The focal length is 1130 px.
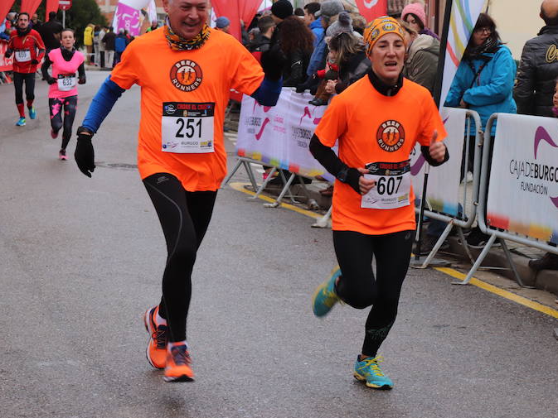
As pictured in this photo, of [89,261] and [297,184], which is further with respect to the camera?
[297,184]

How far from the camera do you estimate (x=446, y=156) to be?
5.76 metres

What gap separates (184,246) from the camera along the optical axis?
5505 mm

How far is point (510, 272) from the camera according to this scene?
8.79 metres

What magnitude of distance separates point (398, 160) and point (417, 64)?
444 centimetres

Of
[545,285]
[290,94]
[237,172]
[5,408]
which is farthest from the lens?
[237,172]

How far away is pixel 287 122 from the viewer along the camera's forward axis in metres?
12.3

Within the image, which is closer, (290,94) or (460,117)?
(460,117)

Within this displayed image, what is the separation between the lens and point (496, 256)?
29.9 ft

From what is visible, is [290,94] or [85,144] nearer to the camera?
[85,144]

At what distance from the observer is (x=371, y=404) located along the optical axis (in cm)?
546

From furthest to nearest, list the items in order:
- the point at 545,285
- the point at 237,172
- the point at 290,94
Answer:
the point at 237,172 > the point at 290,94 > the point at 545,285

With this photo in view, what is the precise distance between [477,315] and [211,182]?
249cm

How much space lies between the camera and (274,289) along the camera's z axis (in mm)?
8017

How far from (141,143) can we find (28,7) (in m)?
28.5

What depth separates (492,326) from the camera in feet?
23.5

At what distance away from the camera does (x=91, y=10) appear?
67.3 metres

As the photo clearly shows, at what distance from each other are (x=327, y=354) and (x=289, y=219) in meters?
5.08

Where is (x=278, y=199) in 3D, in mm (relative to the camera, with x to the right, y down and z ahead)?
(-9, -100, 12276)

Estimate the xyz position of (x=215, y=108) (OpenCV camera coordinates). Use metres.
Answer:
(-0.32, -0.51, 5.70)

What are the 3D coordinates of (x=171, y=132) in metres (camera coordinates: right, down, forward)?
(-0.54, -0.38, 5.60)

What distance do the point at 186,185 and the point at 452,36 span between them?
384 centimetres

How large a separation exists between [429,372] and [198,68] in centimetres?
203
